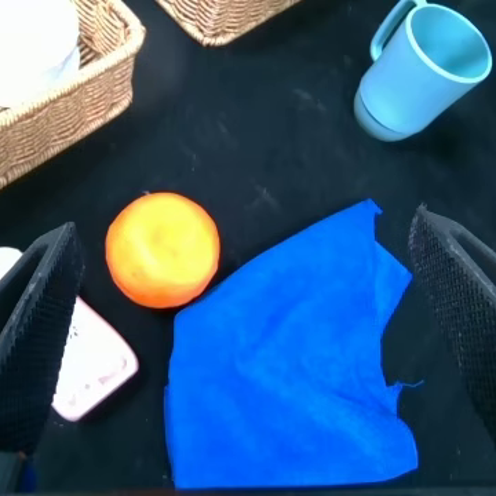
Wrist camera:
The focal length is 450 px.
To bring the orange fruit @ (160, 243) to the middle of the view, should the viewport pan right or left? left
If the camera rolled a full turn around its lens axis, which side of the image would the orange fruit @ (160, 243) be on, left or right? left
